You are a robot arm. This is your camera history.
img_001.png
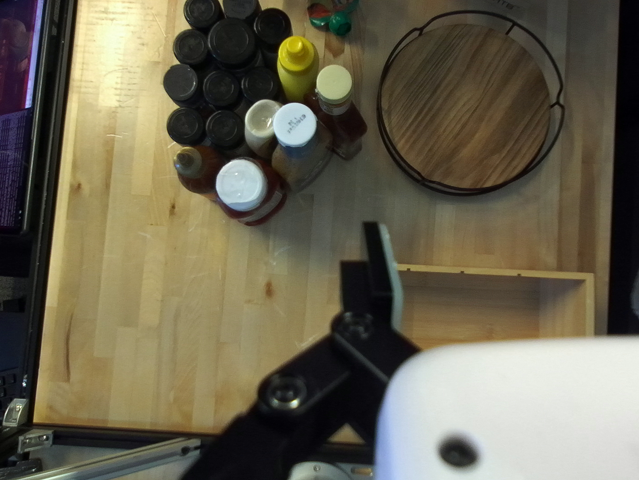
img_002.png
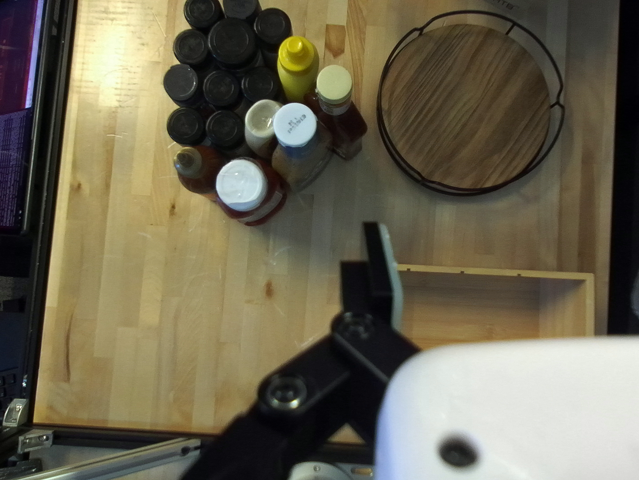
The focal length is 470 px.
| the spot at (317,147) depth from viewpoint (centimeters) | 48.4 |
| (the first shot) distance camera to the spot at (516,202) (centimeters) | 63.6 |
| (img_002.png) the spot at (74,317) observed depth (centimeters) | 64.5 |
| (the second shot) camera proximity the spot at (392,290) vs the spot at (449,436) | spot at (449,436) |
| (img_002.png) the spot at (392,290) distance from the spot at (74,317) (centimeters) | 63.6 |
